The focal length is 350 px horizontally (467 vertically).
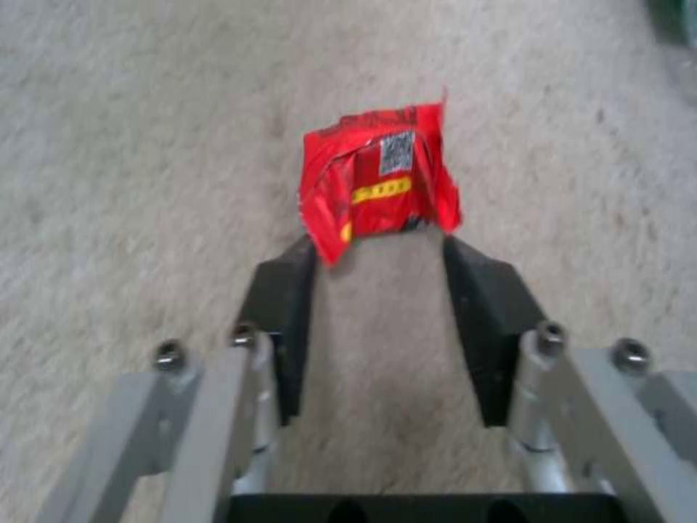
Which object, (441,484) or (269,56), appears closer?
(441,484)

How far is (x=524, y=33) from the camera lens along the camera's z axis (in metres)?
0.183

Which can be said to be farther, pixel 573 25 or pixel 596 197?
pixel 573 25

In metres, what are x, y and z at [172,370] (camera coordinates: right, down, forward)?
(-0.041, 0.018, 0.081)

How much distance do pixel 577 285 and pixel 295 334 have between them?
12.7 centimetres

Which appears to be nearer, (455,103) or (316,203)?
(316,203)

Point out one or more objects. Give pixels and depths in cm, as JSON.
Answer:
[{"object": "red wrapper", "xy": [377, 178], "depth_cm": 12.4}]

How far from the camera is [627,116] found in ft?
0.593

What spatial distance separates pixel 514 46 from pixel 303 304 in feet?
0.506

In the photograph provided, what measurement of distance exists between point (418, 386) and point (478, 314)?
3.9 centimetres

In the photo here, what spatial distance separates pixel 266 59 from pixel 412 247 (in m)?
0.086

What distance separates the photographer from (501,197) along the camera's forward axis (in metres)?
0.155

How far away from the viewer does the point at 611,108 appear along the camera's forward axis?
18.0cm

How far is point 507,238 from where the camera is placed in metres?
0.151

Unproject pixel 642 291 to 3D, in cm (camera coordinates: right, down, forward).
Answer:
(13.1, 0.9, 15.6)

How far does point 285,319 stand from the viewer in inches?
3.45

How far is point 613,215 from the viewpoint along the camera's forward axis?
6.44 inches

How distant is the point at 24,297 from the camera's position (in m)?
0.114
